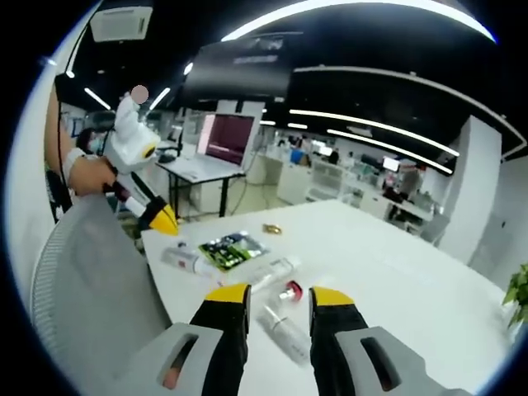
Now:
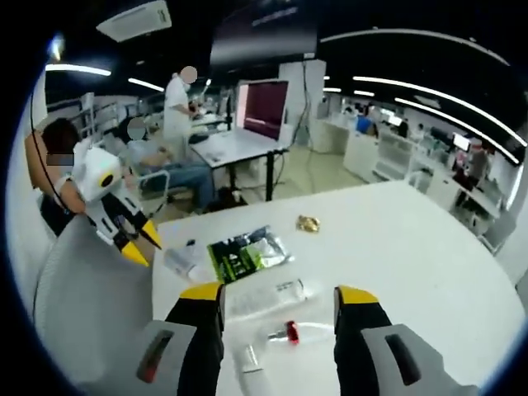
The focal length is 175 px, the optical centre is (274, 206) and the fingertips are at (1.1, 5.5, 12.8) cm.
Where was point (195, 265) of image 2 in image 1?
[199, 257]
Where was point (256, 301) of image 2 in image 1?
[258, 274]
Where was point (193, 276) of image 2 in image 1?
[199, 265]
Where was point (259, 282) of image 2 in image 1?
[253, 264]
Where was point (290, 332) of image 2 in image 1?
[294, 288]
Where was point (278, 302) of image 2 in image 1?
[275, 272]
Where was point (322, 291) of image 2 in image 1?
[302, 263]
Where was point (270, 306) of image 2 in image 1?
[270, 276]
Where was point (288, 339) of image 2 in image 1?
[294, 294]
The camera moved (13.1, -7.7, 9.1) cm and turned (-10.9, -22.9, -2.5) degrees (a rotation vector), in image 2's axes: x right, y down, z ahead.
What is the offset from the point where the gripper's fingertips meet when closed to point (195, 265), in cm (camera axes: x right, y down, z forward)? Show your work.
Same point in image 1: (199, 257)
Lens distortion: significant, but it mostly cancels in the depth
With the camera's turn undone = (199, 257) rotated by (10.9, 22.9, 2.5) degrees = (273, 218)
Parallax in x = 273 − 195 = 78 px
Pixels from centre = 273 − 274 = -1 px
Depth = (focal length × move right − pixels from centre × move ahead) ÷ parallax = (175 × 13.1 − (-1) × 9.1) ÷ 78 = (2292.5 − (-9.1)) ÷ 78 = 2301.6 ÷ 78 = 29.5 cm
Right of the camera ≈ -15.0 cm
Down from the camera ≈ 11.1 cm
From the fingertips = (right, down, depth) − fingertips = (-15.0, 11.1, 29.5) − (1.1, 5.5, 12.8) = (-16.1, 5.6, 16.7) cm
Would closing now pinch that exact spot? no
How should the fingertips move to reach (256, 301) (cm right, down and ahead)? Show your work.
Same point in image 1: (258, 274)
Lens distortion: significant, but it mostly cancels in the depth
With the camera's turn undone = (258, 274) rotated by (10.9, 22.9, 2.5) degrees = (327, 240)
Parallax in x = 327 − 256 = 71 px
Pixels from centre = 327 − 274 = 53 px
Depth = (focal length × move right − pixels from centre × move ahead) ÷ parallax = (175 × 13.1 − 53 × 9.1) ÷ 71 = (2292.5 − 482.3) ÷ 71 = 1810.2 ÷ 71 = 25.5 cm
Right of the camera ≈ -3.1 cm
Down from the camera ≈ 15.5 cm
From the fingertips = (right, down, depth) − fingertips = (-3.1, 15.5, 25.5) − (1.1, 5.5, 12.8) = (-4.2, 10.0, 12.7) cm
Would closing now pinch that exact spot? no
